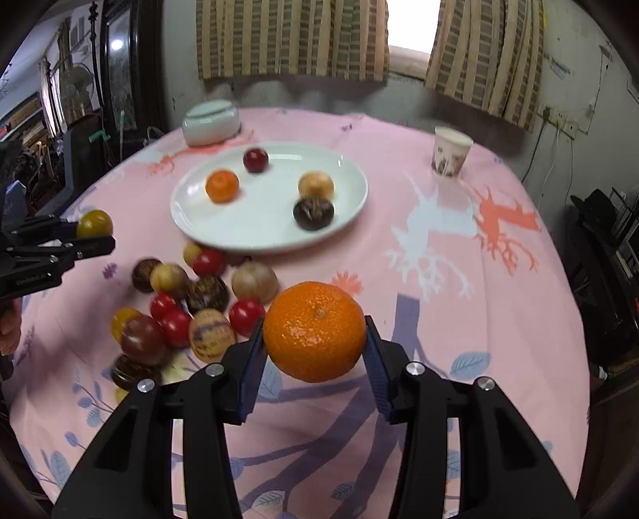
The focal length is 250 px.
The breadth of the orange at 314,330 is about 46 millimeters.
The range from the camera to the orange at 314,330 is 95 millimeters.
